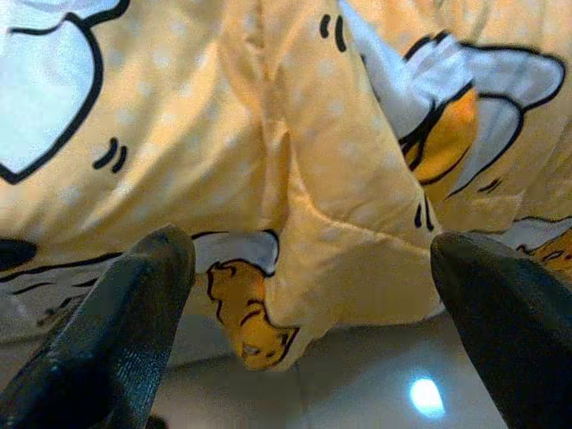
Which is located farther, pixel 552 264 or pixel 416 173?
pixel 552 264

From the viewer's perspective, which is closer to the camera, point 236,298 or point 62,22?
point 62,22

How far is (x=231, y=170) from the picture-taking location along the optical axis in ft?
0.94

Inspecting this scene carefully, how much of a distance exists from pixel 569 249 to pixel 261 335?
18.18 inches

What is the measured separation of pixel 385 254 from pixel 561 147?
22.1 centimetres

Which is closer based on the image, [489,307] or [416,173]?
[489,307]

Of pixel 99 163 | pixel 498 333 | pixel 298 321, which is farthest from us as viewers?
pixel 298 321

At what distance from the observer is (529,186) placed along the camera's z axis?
1.268 ft

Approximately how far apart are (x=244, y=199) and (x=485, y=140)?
22.4 cm

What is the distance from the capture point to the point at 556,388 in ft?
0.20

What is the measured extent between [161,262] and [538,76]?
0.35 m

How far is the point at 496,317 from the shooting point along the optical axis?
75 millimetres

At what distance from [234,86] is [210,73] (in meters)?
0.02

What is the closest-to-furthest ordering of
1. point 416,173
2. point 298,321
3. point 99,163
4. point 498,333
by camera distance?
point 498,333, point 99,163, point 416,173, point 298,321

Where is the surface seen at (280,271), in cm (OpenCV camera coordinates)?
(-0.3, 5.4, 34.1)

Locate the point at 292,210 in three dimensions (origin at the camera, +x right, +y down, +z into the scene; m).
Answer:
(0.007, -0.003, 0.301)

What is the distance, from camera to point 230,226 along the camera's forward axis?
0.33m

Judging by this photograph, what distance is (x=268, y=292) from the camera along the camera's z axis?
1.187ft

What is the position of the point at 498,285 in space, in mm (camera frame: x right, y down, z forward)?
(43, 14, 73)

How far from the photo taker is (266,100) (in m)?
0.27

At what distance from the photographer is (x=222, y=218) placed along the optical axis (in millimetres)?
317

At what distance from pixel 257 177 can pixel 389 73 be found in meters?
0.13

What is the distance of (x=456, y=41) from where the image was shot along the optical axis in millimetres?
284
